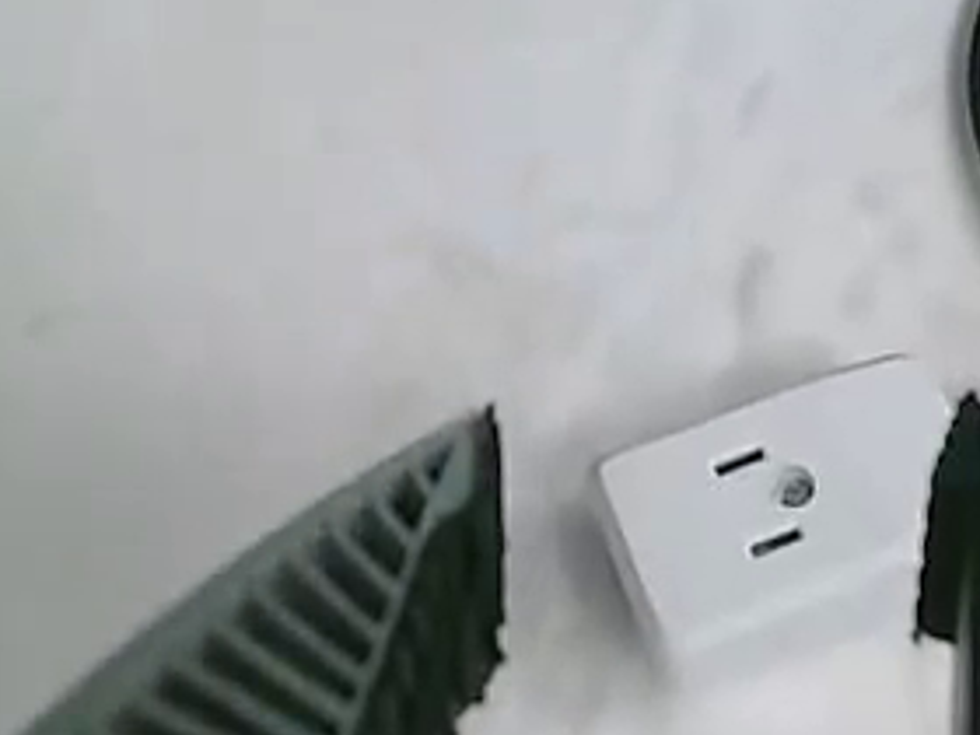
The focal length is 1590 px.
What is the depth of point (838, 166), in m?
0.226
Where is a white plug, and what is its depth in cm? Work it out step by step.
Location: (761, 530)
Opposite edges: (756, 403), (834, 639)
Size in the image = sqrt((834 - 756)**2 + (639 - 403)**2) = 249 px
Actual size ~ 2.8 cm
Depth = focal length * actual size / size in the image = 1590 * 2.8 / 249 = 17.9 cm
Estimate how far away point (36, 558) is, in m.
0.197
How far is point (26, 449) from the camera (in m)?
0.205
